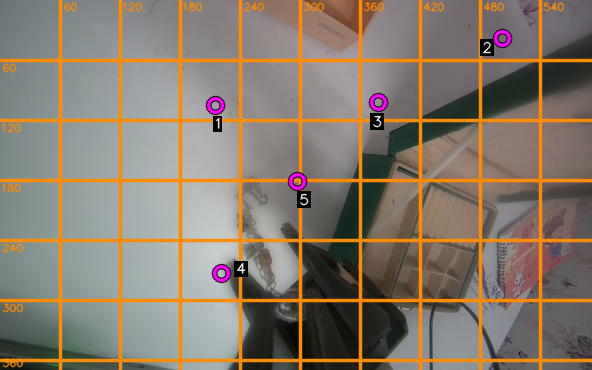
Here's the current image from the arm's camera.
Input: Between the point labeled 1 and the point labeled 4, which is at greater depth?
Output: point labeled 4
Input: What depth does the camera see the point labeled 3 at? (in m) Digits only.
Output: 0.290
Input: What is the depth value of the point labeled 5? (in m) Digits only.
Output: 0.270
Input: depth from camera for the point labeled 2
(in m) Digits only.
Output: 0.349
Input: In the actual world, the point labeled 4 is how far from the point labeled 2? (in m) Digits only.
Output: 0.561
